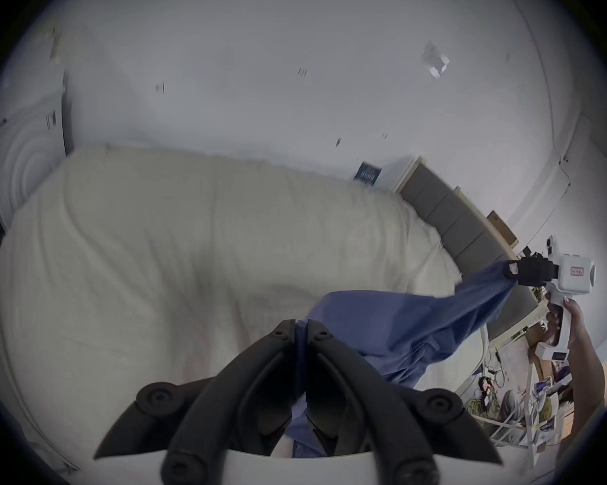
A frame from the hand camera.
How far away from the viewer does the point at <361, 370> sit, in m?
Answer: 0.060 m
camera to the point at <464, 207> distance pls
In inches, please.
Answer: 31.8 in
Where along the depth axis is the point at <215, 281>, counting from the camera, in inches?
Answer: 15.3 in
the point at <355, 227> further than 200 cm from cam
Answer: no
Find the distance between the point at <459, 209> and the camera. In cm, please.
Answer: 83.7 cm
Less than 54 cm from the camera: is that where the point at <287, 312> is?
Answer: yes
